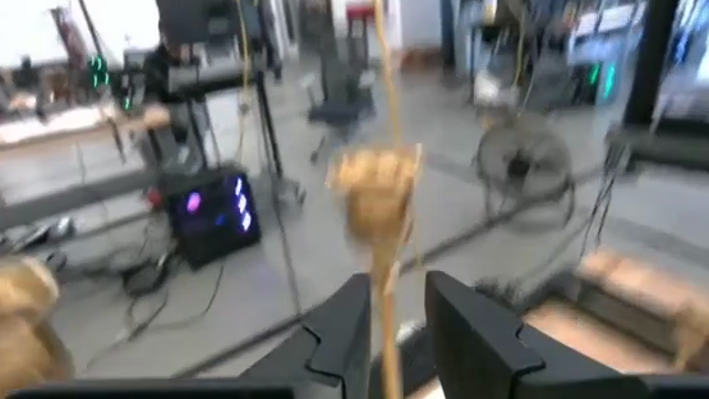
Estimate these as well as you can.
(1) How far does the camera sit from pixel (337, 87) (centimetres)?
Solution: 377.6 centimetres.
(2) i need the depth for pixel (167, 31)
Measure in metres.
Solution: 2.372 metres.
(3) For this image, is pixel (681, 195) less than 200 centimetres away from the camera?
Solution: Nope.
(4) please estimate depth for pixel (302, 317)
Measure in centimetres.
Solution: 189.5 centimetres.
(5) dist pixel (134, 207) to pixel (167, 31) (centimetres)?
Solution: 106.5 centimetres.
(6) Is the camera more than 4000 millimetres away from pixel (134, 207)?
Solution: Nope.
